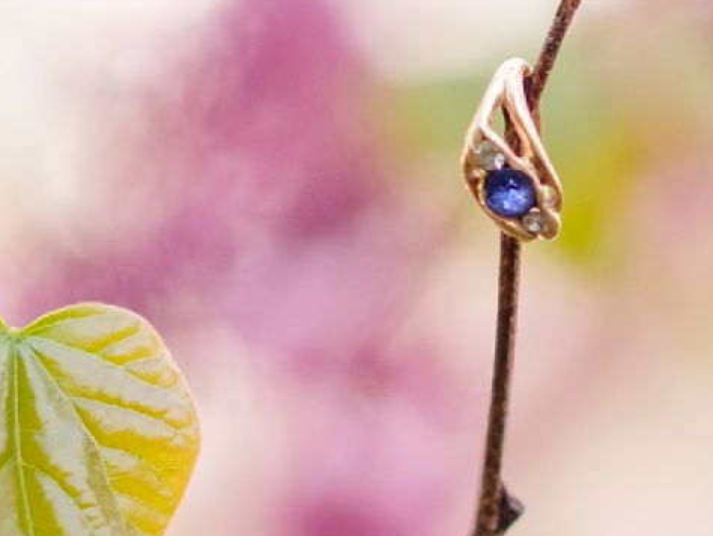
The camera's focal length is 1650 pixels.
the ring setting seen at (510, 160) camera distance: 17.9 centimetres
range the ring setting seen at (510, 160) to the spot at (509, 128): 0.7 centimetres
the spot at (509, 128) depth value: 18.5 centimetres
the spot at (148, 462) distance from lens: 18.5 centimetres
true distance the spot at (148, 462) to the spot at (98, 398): 1.1 centimetres
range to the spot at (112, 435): 18.7 centimetres
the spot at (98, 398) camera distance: 19.0 centimetres
